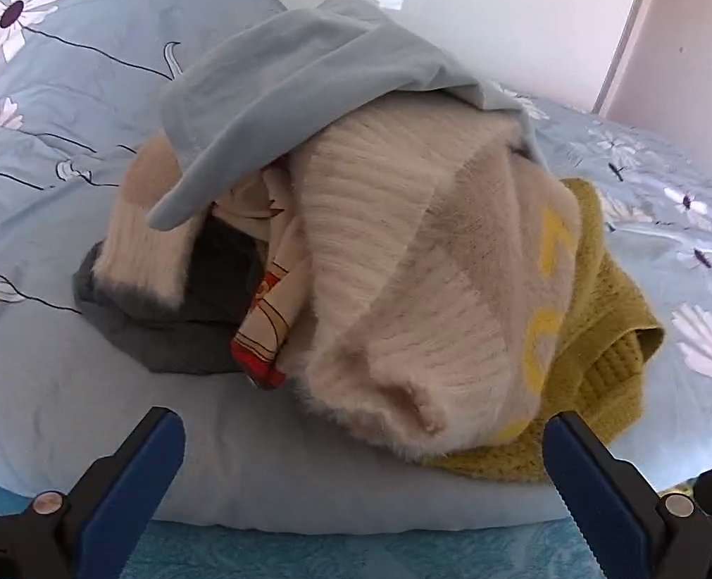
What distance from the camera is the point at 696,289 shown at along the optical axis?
0.485 meters

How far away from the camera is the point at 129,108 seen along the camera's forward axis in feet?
1.471

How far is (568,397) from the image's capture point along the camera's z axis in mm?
290

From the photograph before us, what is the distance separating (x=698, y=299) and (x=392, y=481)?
1.712 ft

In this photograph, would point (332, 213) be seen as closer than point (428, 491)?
Yes

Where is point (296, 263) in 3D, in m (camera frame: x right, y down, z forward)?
(-0.024, -0.010, 0.173)

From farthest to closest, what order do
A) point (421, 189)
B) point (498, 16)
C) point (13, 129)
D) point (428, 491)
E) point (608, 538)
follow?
point (498, 16), point (13, 129), point (428, 491), point (421, 189), point (608, 538)

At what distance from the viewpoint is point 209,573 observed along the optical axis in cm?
20.0

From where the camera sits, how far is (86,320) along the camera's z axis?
25.4 cm

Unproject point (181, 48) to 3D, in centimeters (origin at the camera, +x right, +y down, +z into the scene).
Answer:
(-25.6, -35.0, 52.8)

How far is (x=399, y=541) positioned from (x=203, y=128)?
0.252 m

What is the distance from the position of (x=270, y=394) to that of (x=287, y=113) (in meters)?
0.164

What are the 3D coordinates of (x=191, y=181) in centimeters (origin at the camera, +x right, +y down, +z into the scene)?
(-6.9, -4.5, 16.9)

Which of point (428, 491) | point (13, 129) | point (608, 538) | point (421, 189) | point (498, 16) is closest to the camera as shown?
point (608, 538)

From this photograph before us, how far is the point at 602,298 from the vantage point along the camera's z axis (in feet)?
1.067

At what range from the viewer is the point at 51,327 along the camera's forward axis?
0.245 m

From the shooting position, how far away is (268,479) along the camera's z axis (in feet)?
0.743

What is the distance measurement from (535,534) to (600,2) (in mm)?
1669

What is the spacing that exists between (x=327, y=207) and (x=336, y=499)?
16.3 centimetres

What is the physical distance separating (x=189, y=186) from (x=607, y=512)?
18.1 centimetres

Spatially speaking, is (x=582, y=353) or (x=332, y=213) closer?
(x=332, y=213)

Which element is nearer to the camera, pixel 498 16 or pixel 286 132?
pixel 286 132

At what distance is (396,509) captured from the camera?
0.226m
